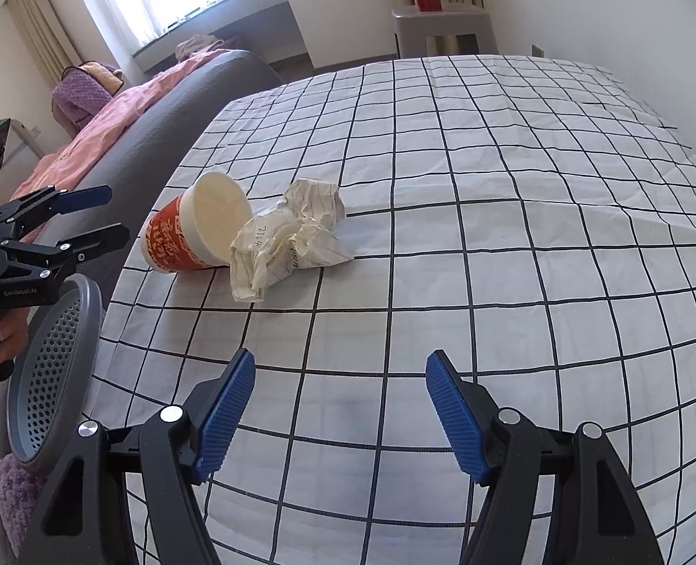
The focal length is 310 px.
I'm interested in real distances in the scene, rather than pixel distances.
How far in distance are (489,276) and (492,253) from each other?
1.7 cm

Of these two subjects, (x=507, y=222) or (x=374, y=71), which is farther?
(x=374, y=71)

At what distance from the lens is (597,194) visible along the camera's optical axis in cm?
17.7

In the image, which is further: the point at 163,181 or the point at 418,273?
the point at 163,181

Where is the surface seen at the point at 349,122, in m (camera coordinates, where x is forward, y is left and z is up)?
(0.310, -0.002, 0.177)

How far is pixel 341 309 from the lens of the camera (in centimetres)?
18.6

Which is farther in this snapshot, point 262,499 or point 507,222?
point 507,222

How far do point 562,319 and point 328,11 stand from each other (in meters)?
1.94

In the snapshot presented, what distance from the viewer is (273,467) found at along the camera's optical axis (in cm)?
14.1

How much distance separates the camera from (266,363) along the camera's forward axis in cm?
17.8

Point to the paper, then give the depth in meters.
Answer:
(291, 235), 0.188 meters

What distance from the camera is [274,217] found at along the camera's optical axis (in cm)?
19.7

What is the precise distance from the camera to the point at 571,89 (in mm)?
269

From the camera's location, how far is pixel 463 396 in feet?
0.28

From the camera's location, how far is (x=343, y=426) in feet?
0.48

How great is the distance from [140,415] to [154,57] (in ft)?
8.92

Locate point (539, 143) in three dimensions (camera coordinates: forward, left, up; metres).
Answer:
(0.223, -0.177, 0.126)

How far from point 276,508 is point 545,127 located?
14.90 inches
